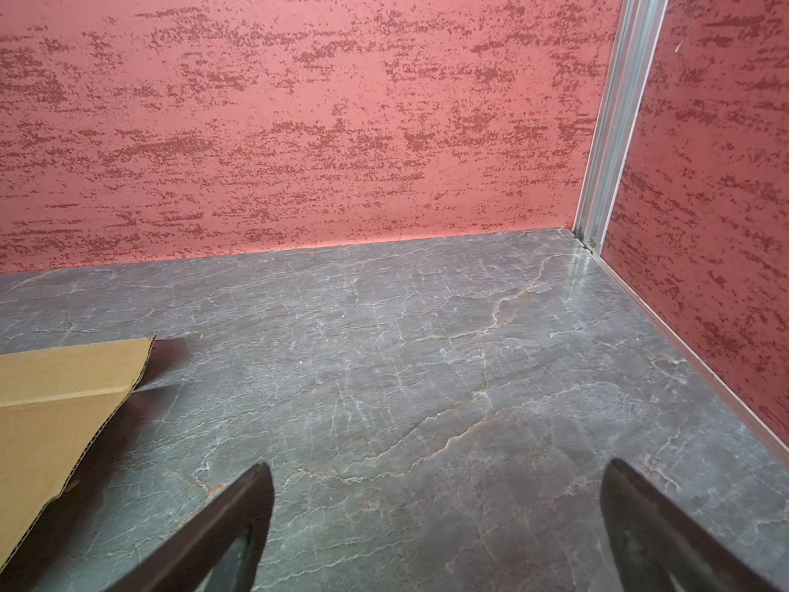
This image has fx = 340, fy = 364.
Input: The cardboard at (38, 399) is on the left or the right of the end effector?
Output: Left.
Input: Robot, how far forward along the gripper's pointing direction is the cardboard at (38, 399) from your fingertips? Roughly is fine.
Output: 0.14 m.
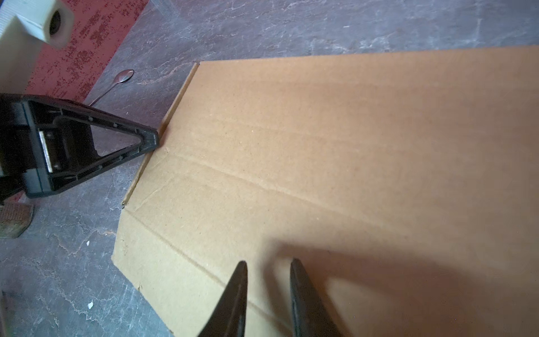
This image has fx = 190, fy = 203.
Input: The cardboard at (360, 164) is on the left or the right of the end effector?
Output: Right.
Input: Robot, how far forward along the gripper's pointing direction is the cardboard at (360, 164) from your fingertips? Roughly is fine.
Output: 0.03 m.
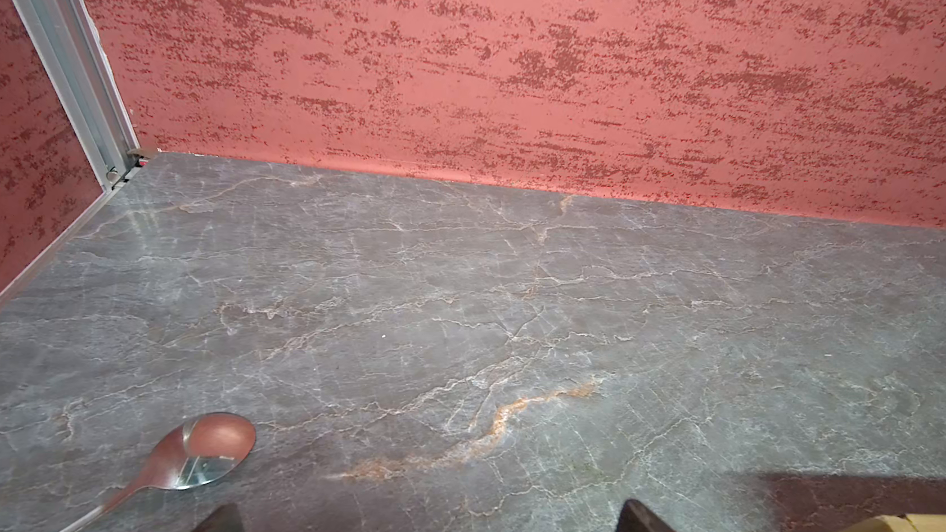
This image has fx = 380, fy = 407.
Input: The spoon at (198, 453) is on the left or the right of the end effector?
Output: Left.
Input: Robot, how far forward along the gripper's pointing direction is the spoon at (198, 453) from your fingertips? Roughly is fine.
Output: 0.08 m.
